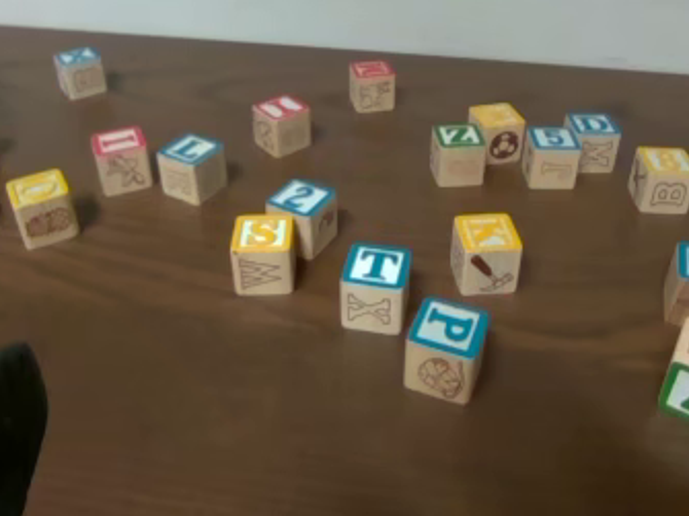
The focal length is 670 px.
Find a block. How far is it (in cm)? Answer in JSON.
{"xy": [451, 325], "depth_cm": 28.4}
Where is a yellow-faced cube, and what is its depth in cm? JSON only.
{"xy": [661, 183], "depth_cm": 40.3}
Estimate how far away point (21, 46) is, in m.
0.620
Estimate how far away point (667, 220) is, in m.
0.410
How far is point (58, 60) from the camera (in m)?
0.522
